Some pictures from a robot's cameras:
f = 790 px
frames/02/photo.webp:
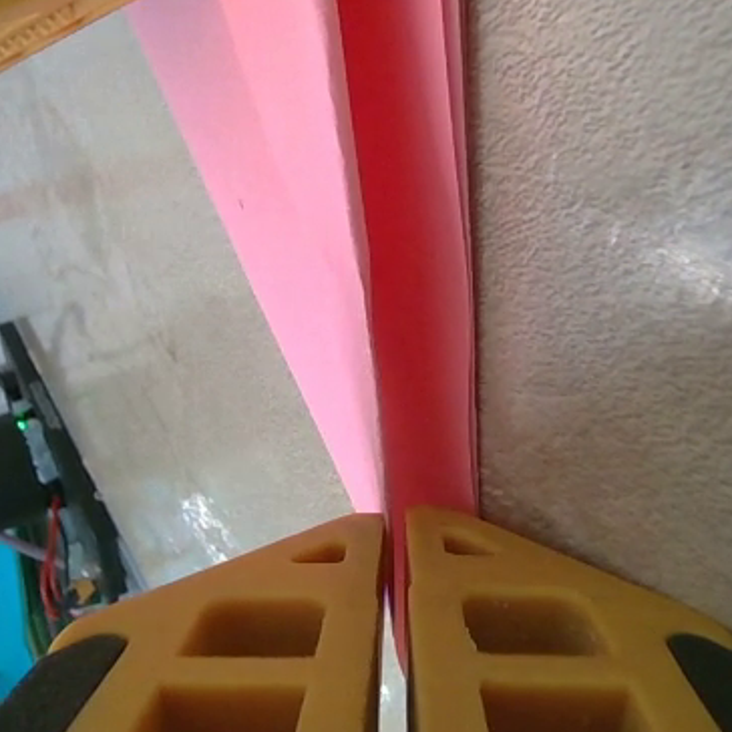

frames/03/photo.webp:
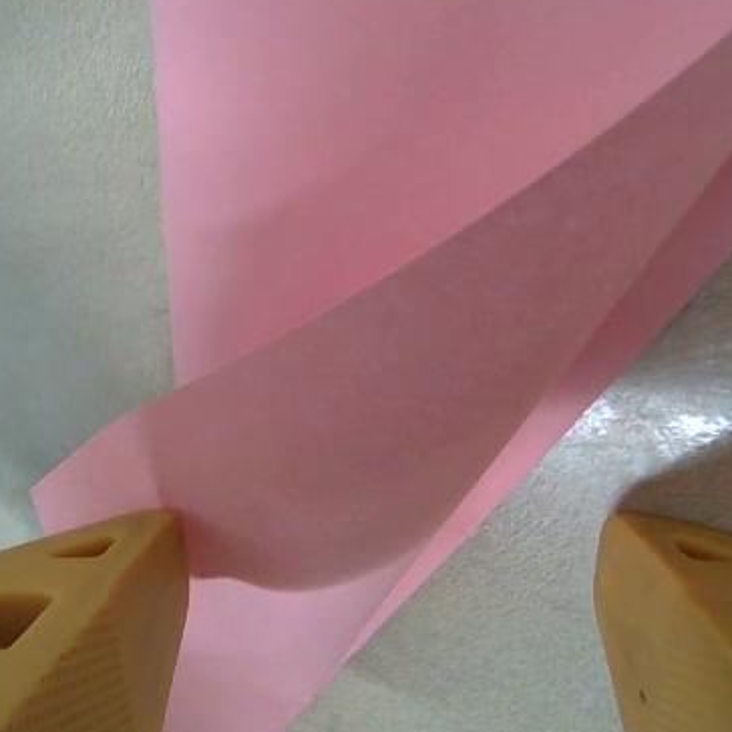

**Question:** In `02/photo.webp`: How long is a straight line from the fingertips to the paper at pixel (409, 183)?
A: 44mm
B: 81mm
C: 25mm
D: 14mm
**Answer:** A

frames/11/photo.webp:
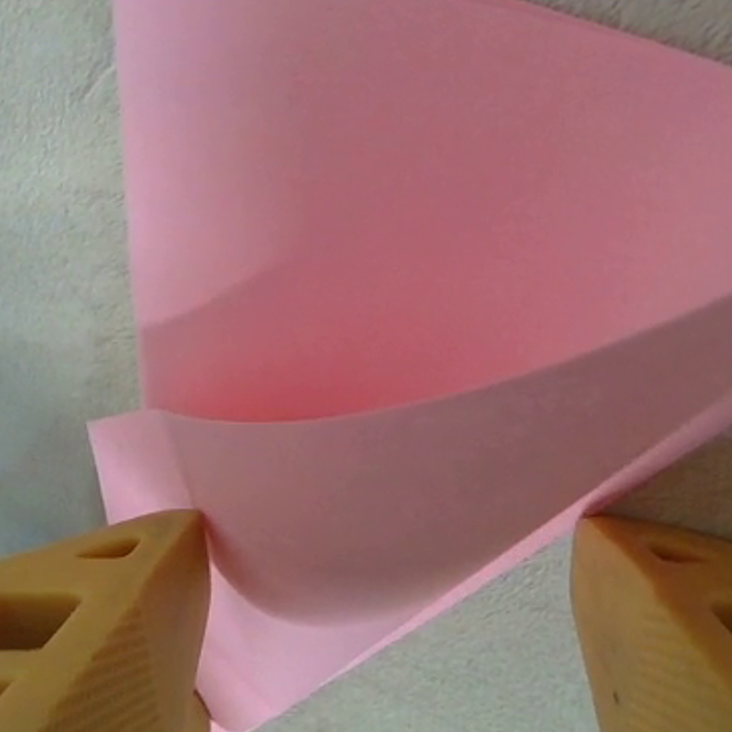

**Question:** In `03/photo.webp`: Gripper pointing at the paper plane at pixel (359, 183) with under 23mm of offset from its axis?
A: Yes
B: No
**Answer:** B

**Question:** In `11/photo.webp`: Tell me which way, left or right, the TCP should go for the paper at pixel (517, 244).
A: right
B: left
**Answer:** A

